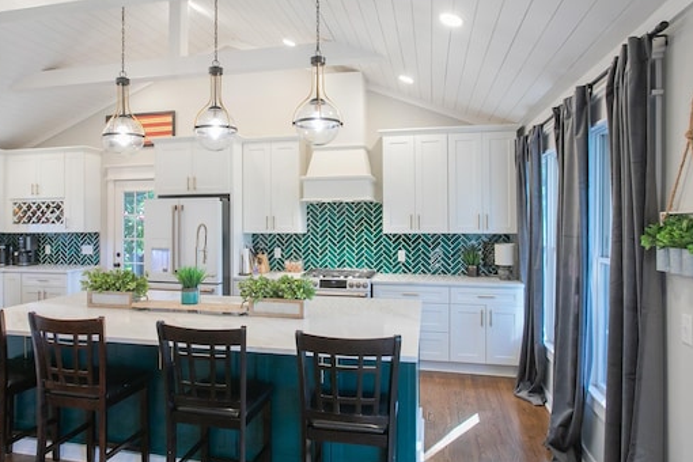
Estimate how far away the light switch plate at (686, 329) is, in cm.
186.1
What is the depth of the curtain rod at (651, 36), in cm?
198.9
